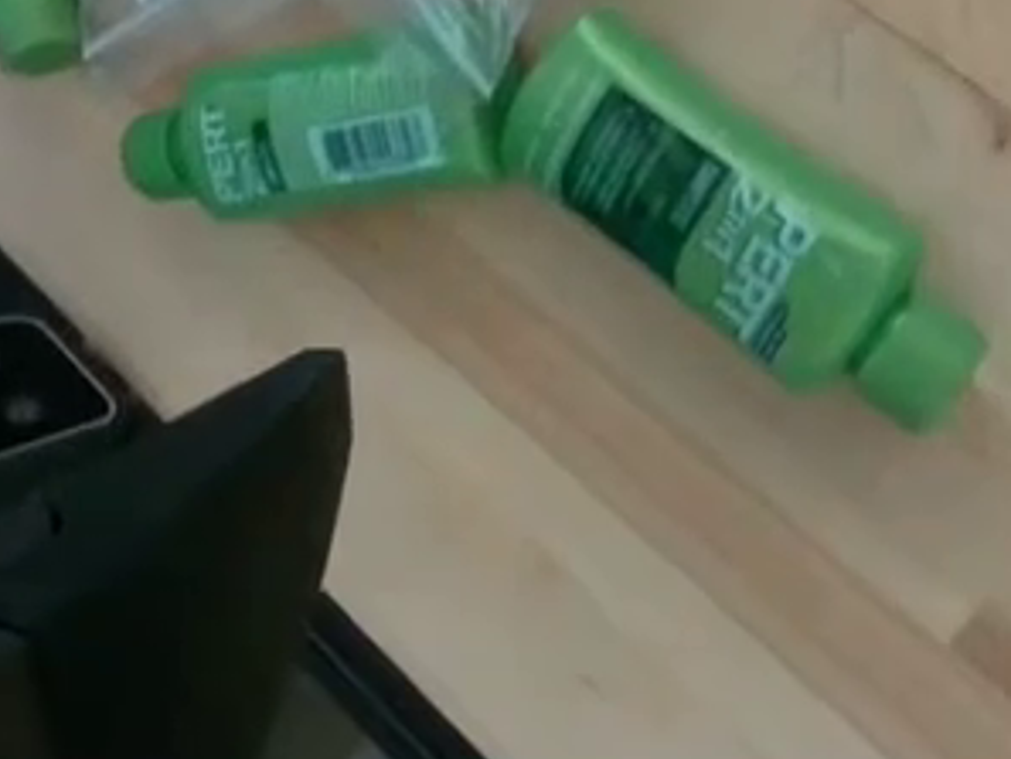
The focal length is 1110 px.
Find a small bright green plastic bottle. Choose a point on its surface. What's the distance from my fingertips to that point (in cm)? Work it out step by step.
Where the fingertips would meet: pixel (723, 410), depth: about 10.9 cm
Small bright green plastic bottle: pixel (338, 124), depth: about 23.2 cm
Forward = object depth - fingertip depth = 23.2 - 10.9 = 12.3 cm
Right of the fingertips: about -6.8 cm
Down from the fingertips: about -3.9 cm
Distance = sqrt(forward^2 + right^2 + down^2) = sqrt(12.3^2 + (-6.8)^2 + (-3.9)^2) = 14.6 cm
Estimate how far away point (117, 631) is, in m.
0.066
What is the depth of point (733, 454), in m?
0.229
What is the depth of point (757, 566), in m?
0.228
